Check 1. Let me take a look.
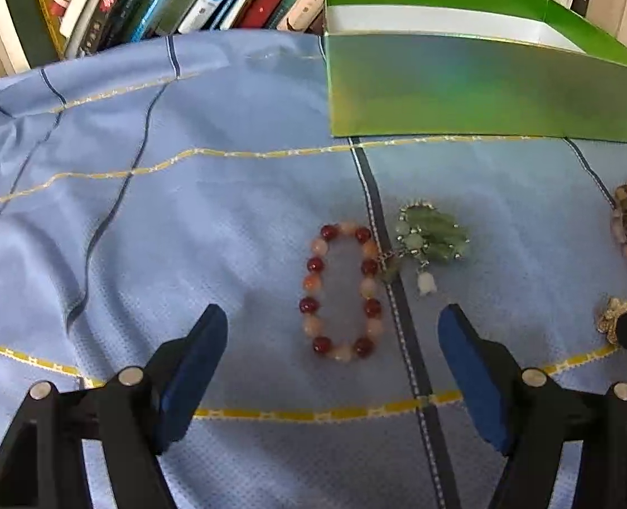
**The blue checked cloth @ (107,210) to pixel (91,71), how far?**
8.9 inches or so.

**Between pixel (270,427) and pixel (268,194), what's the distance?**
Somewhere around 4.8 inches.

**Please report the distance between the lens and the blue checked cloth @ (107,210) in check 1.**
It's about 7.7 inches away.

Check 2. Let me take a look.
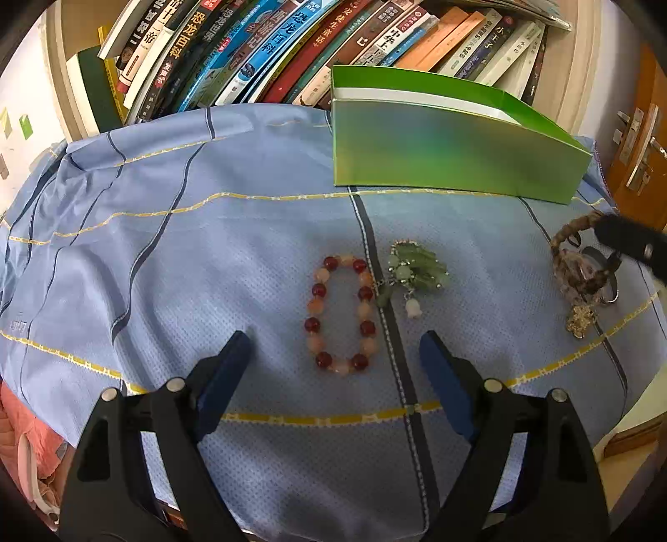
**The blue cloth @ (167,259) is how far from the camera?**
Looks like 6.1 inches.

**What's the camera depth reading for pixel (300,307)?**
Pixel (300,307) sits about 5.3 inches away.

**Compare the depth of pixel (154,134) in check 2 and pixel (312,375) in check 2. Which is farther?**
The more distant is pixel (154,134) in check 2.

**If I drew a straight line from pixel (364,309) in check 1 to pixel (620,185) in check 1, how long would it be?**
Roughly 8.3 inches in a straight line.

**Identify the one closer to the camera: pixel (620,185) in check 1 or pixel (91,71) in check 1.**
I'd say pixel (620,185) in check 1.

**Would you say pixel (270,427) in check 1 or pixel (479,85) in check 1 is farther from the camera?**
Pixel (479,85) in check 1 is further away.

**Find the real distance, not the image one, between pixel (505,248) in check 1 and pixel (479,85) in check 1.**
Close to 4.0 inches.

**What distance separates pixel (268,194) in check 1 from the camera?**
Maybe 7.4 inches.

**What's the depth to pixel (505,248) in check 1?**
Depth: 6.1 inches.

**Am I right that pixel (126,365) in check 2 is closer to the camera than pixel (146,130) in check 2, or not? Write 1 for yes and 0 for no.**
1

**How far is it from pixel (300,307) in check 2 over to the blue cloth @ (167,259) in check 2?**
Just about 4.2 inches.

